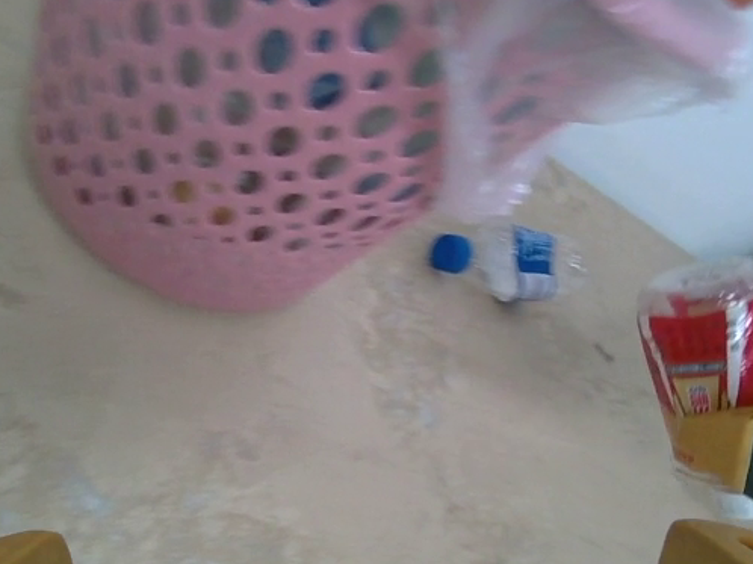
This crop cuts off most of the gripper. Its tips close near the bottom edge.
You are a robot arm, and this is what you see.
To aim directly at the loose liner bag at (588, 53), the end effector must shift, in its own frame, up.
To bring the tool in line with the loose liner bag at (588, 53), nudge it right.
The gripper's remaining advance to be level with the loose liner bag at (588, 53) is 0.100 meters.
